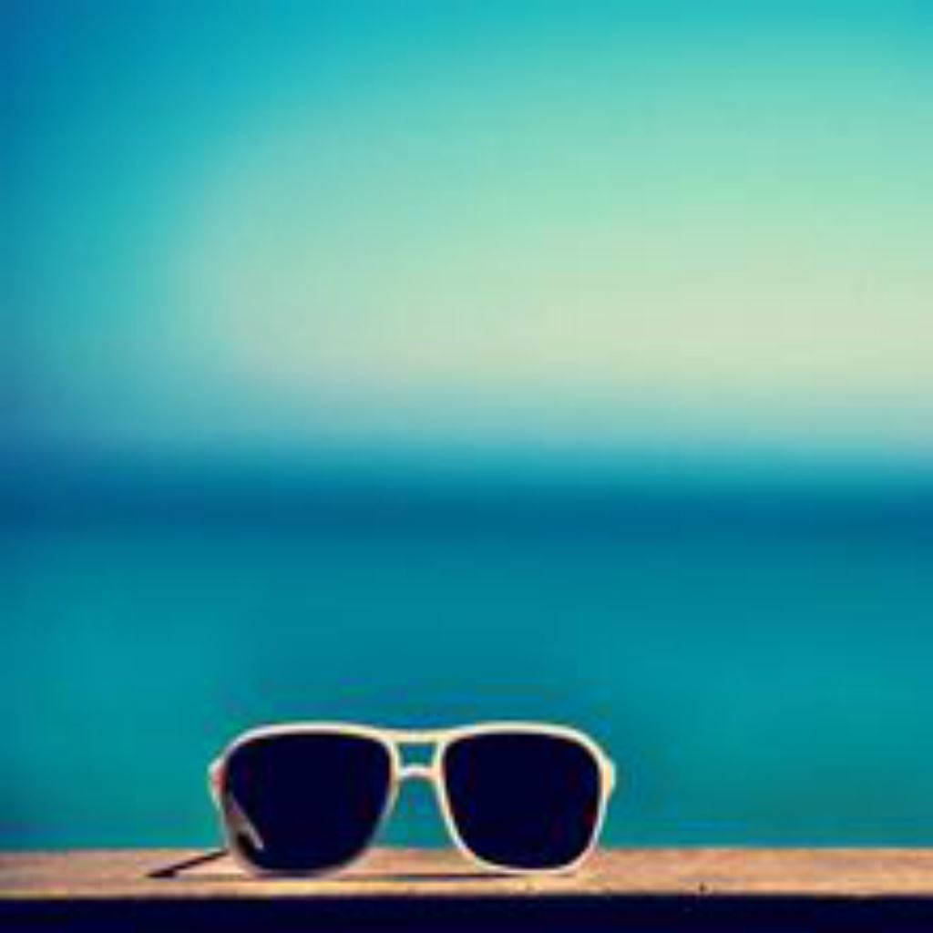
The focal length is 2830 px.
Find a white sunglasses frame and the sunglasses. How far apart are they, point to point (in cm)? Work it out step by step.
White sunglasses frame: at (406, 774), depth ~ 101.1 cm
Sunglasses: at (363, 781), depth ~ 100.3 cm
Difference across the image ~ 1.5 cm
Depth difference = 101.1 - 100.3 = 0.8 cm
Distance = sqrt(difference across the image**2 + depth difference**2) = sqrt(1.5**2 + 0.8**2) = 1.7 cm
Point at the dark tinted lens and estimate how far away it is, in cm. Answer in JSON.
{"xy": [305, 798], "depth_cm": 100.0}
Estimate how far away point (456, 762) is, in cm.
100.6
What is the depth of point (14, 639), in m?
1.164
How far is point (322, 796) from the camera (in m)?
1.000
